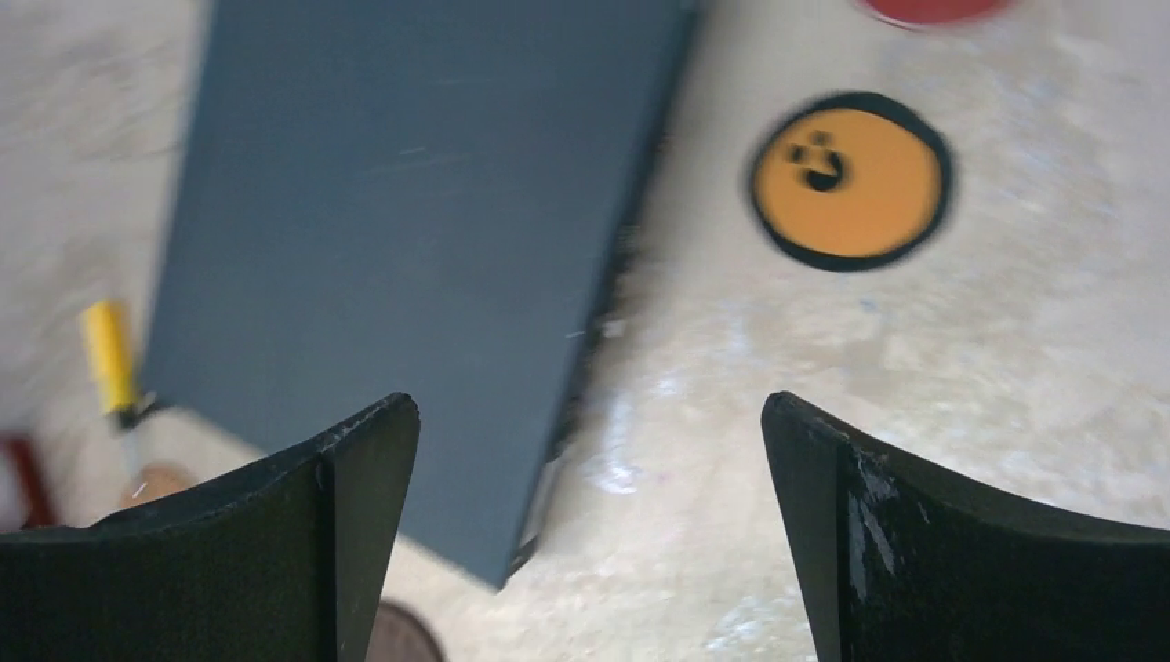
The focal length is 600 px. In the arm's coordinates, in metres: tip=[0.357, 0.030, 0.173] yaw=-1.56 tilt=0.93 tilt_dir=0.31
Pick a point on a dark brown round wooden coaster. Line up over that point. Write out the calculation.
Dark brown round wooden coaster: pixel (407, 633)
Spot straight below the gripper: (715, 362)
Offset right in the picture ≈ -0.196 m
Offset up in the picture ≈ -0.177 m
Picture right, in the arm's axes = (cos(yaw), sin(yaw)) = (cos(-1.56), sin(-1.56)) = (0.011, -1.000)
Picture up, in the arm's axes = (-sin(yaw), cos(yaw)) = (1.000, 0.011)
Move = offset right × picture right + offset up × picture up = -0.196 × (0.011, -1.000) + (-0.177) × (1.000, 0.011) = (-0.179, 0.194) m
New position = tip + move = (0.357, 0.030) + (-0.179, 0.194) = (0.178, 0.224) m
Distance to move = √((-0.179)² + 0.194²) = 0.264 m
Already lined up (within 0.02 m)? 0.264 ≥ 0.02, so no
